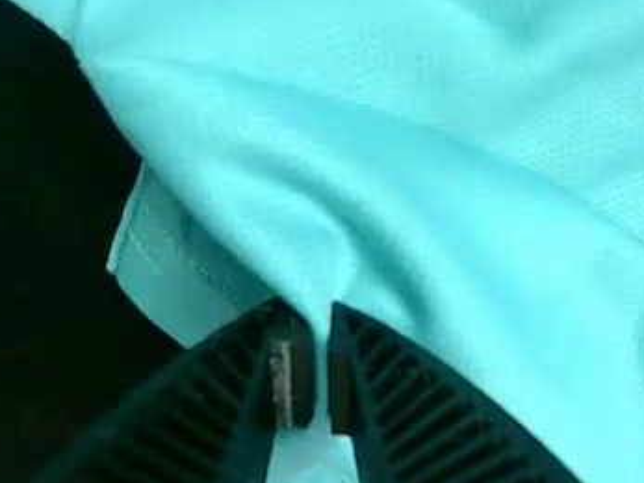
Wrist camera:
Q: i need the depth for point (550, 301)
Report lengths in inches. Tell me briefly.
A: The estimated depth of point (550, 301) from the camera is 6.0 in.
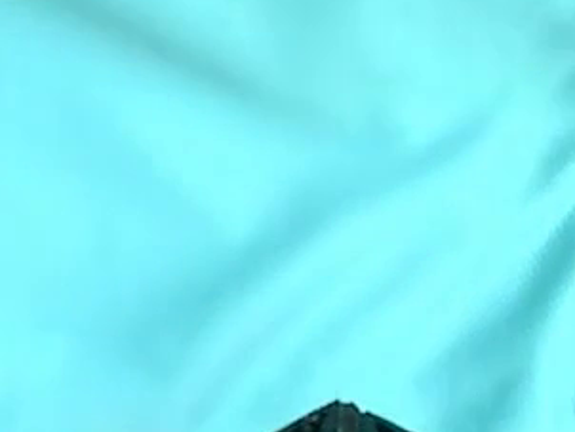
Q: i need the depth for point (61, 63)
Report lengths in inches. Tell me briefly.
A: The estimated depth of point (61, 63) from the camera is 7.7 in.
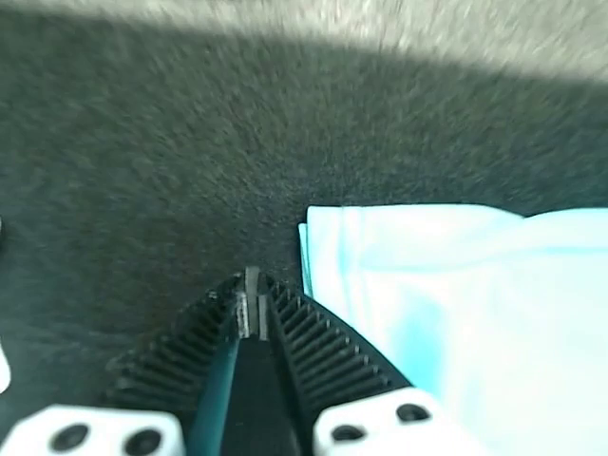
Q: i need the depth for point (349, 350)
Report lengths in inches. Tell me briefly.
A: The estimated depth of point (349, 350) from the camera is 3.9 in.
